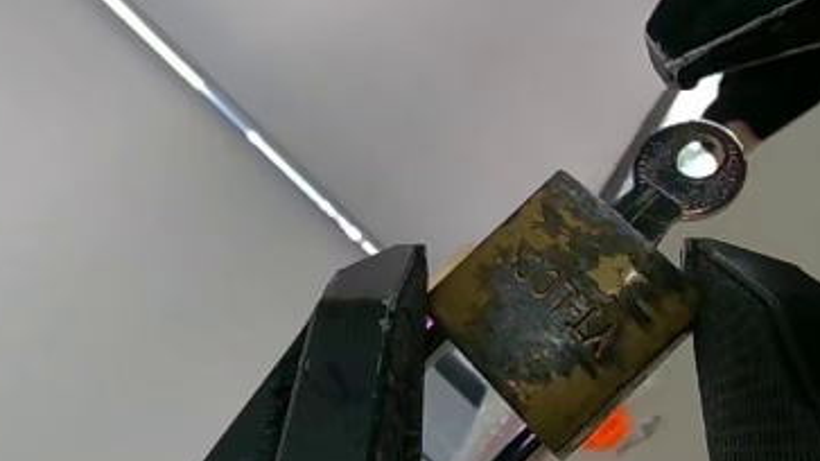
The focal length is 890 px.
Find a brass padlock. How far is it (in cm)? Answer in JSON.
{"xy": [565, 306], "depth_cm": 10.1}
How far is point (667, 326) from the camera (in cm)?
9.9
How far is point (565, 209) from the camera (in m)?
0.105
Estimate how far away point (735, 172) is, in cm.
10.5
